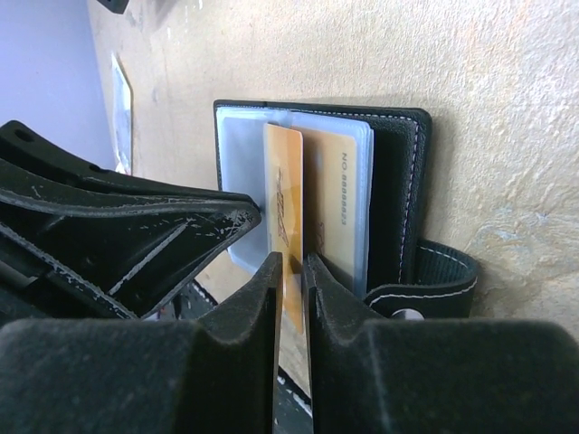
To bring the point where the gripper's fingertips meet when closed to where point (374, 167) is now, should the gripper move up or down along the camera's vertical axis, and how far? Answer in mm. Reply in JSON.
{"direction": "up", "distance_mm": 34}

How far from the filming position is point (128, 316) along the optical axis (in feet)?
0.55

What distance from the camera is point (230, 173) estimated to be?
0.698 ft

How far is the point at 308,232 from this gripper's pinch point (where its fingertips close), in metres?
0.01

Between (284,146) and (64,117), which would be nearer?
(284,146)

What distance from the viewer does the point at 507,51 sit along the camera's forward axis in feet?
0.29

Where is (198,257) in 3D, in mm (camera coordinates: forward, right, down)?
(181, -49, 18)

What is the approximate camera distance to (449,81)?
101 mm

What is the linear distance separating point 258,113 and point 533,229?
5.04 inches

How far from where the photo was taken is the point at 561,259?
8.7cm

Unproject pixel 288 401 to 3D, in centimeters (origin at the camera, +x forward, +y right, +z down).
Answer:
(22.9, -0.5, 11.7)

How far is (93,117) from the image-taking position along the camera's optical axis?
0.64 meters

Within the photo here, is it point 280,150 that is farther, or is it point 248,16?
point 248,16

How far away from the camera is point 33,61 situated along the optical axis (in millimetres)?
574

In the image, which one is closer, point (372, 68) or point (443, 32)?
point (443, 32)

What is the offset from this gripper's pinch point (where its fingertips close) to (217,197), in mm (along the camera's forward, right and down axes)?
(25, -37, -28)

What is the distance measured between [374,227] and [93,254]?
0.13 meters

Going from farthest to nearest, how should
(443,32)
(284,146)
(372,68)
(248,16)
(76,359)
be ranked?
(248,16) → (284,146) → (372,68) → (443,32) → (76,359)

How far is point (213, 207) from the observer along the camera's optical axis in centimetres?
16.8

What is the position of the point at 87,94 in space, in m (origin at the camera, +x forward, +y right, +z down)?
(0.626, -0.371, -0.227)

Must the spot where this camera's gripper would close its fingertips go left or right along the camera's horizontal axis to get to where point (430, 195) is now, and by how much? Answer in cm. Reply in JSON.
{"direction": "right", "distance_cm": 4.5}

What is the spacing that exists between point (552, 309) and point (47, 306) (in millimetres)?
184

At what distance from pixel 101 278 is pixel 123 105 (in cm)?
37.3

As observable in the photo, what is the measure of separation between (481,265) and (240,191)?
0.14 meters

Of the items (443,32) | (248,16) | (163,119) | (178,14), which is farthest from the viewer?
(163,119)

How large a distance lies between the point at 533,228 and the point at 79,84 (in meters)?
0.73

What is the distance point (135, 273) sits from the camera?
0.17 meters
